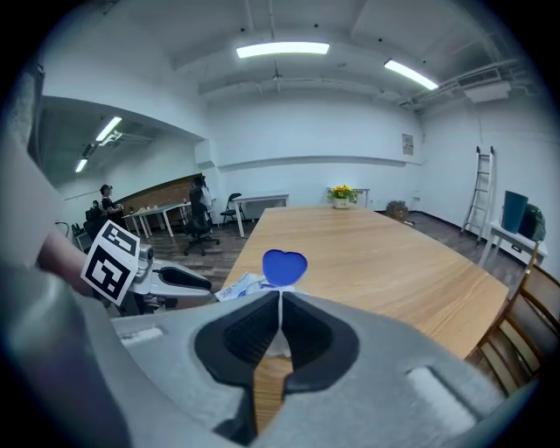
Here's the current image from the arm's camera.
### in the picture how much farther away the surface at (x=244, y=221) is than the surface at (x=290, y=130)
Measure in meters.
0.78 meters

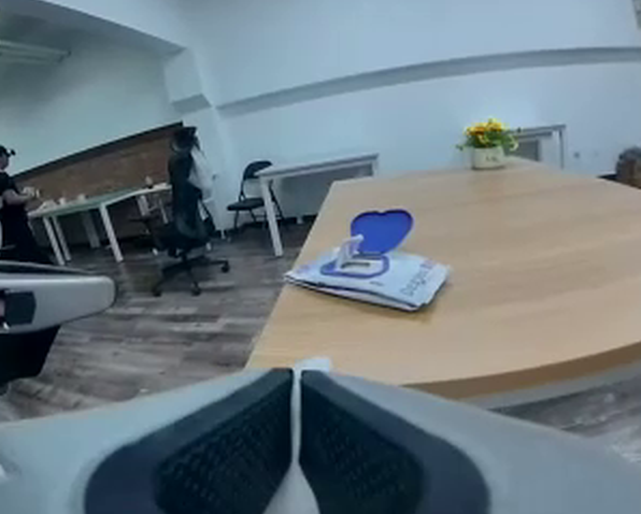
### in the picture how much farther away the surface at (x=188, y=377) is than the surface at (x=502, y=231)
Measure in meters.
0.90 meters

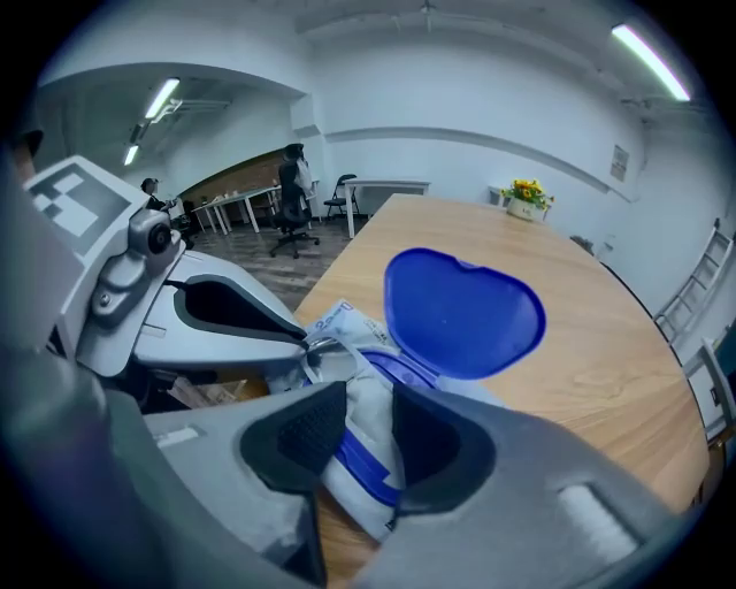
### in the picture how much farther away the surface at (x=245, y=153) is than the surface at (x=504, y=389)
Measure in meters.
2.19 meters

